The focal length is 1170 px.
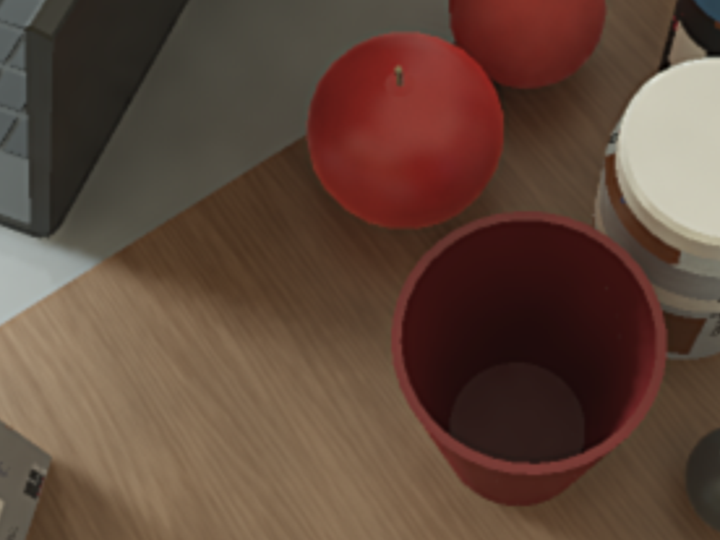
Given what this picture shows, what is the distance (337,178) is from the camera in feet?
1.459

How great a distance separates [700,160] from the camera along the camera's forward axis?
36.5 cm

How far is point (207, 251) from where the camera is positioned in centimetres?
49.3

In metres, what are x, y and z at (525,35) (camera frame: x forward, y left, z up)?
(0.459, -0.066, 0.094)

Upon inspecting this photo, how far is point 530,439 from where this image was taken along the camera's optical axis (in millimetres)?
446

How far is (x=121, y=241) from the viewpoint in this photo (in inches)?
19.68

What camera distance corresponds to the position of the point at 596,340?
1.330ft

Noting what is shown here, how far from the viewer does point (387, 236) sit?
1.600ft

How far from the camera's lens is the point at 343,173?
44.1cm
